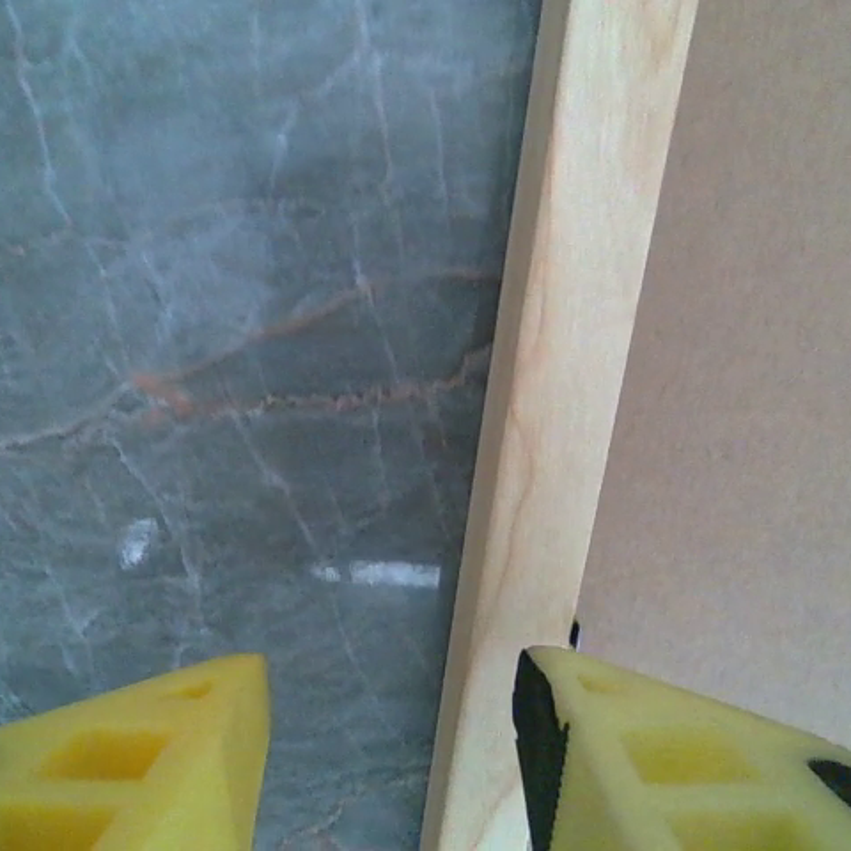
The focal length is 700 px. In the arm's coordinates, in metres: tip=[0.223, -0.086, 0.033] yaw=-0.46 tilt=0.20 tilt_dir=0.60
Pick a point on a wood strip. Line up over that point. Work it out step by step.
Wood strip: at (610, 61)
Spot straight below the gripper: (378, 591)
Gap right in the picture ≈ 0.030 m
Gap up in the picture ≈ 0.079 m
Picture right, in the arm's axes = (cos(yaw), sin(yaw)) = (cos(-0.46), sin(-0.46)) = (0.896, -0.444)
Picture up, in the arm's axes = (-sin(yaw), cos(yaw)) = (0.444, 0.896)
Move = gap right * picture right + gap up * picture up = 0.030 * (0.896, -0.444) + 0.079 * (0.444, 0.896) = (0.062, 0.057) m
Target = tip + move = (0.223, -0.086) + (0.062, 0.057) = (0.285, -0.029) m
Distance to move = sqrt(0.062^2 + 0.057^2) = 0.084 m
Lined up already (within 0.02 m)? 0.084 >= 0.02, so no
